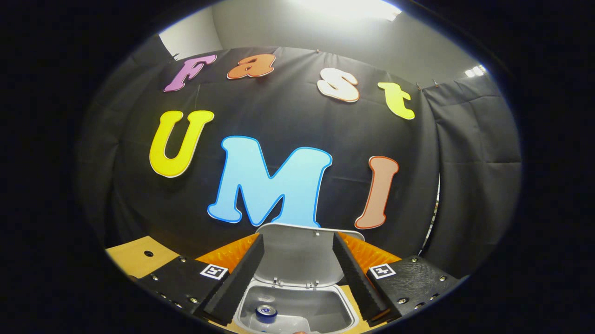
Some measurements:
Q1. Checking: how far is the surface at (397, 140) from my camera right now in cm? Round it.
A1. 49 cm.

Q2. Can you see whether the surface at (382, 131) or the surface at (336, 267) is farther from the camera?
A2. The surface at (382, 131).

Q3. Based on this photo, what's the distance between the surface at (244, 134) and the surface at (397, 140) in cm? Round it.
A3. 58 cm.

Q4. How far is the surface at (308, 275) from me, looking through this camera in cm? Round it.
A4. 23 cm.

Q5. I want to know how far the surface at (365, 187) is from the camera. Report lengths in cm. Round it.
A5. 45 cm.

